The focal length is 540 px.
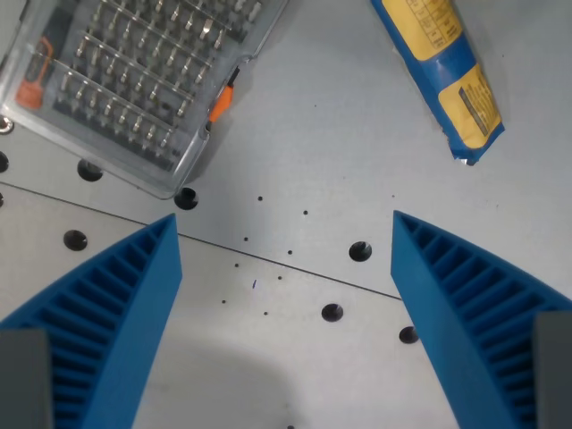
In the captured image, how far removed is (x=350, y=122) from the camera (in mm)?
379

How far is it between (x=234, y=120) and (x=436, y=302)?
28.1cm

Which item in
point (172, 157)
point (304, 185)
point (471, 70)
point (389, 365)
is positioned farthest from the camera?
point (389, 365)

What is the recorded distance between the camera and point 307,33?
0.353m

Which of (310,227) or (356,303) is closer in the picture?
(310,227)

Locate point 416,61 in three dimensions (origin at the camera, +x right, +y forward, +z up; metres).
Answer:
(0.079, 0.338, 0.099)

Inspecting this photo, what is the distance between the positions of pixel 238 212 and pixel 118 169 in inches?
3.59

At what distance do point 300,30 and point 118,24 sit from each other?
114 mm

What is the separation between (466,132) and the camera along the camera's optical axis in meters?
0.355

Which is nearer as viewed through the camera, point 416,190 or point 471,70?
point 471,70

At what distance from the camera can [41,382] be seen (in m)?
0.087

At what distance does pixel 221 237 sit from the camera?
16.46 inches

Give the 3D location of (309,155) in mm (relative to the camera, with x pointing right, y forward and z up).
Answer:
(15, 389, 47)

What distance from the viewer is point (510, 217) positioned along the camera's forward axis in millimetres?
411

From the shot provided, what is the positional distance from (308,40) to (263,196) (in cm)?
11.5

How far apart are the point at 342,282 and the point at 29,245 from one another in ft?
0.807

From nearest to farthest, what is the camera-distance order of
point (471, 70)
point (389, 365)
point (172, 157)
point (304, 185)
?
point (471, 70)
point (172, 157)
point (304, 185)
point (389, 365)

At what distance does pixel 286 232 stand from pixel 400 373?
169mm

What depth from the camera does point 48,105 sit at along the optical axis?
35.5cm

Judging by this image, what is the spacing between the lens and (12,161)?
0.391m

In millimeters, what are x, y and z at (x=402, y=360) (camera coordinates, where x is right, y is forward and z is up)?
(98, 468, -121)

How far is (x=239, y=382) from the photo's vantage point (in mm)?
478

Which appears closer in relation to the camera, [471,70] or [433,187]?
[471,70]
